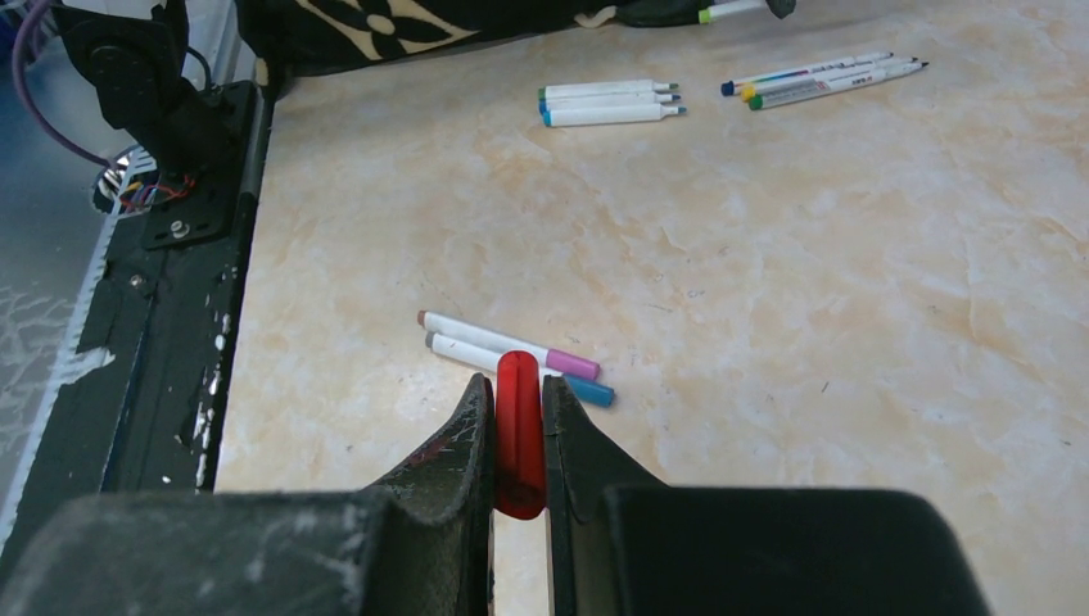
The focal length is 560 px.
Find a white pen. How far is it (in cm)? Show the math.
Location: (852, 82)
Edges: (748, 104), (928, 63)
Size in pixels = √((928 − 748)² + (104 − 63)²) = 185 px
Real size ≈ 13.9 cm
Distance = focal length × real size / size in pixels = 560 × 13.9 / 185 = 42.1 cm
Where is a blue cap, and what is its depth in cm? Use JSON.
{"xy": [595, 394], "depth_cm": 31.5}
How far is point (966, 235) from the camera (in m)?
0.339
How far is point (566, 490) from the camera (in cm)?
7.8
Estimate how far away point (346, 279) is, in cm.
39.8
